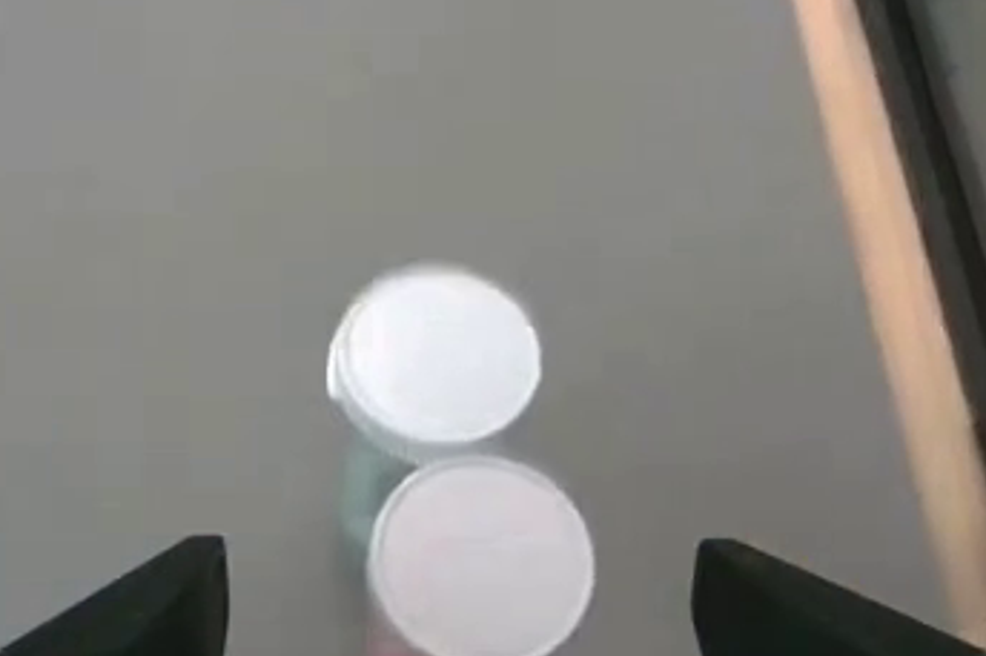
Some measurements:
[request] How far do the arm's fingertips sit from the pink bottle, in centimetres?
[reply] Distance from the claw tips to the pink bottle is estimated at 0.5cm.
